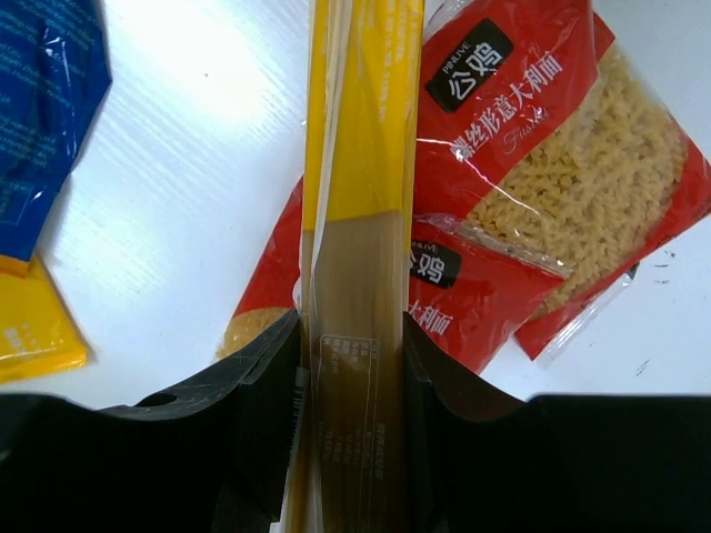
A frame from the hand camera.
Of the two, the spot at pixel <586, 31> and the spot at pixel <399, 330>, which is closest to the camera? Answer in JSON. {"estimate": "spot at pixel <399, 330>"}
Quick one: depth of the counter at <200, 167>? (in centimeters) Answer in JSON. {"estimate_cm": 26.4}
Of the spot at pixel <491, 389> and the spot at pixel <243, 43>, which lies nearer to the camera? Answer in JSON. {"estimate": "spot at pixel <491, 389>"}
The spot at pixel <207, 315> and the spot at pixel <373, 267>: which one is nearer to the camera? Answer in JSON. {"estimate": "spot at pixel <373, 267>"}
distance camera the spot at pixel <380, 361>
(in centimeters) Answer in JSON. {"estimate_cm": 12.6}
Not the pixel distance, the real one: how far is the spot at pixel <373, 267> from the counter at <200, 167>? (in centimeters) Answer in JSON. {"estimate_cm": 17.8}
